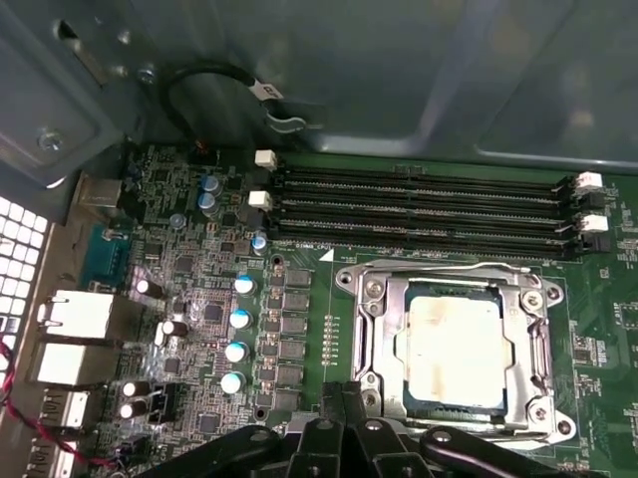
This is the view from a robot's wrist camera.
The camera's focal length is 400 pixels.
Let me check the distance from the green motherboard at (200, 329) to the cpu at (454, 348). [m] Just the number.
0.110
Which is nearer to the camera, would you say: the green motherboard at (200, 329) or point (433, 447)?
point (433, 447)
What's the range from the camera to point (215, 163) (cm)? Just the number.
19.9
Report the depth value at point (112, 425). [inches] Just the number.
6.5
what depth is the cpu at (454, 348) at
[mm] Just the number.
165
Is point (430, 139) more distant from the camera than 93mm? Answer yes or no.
Yes.
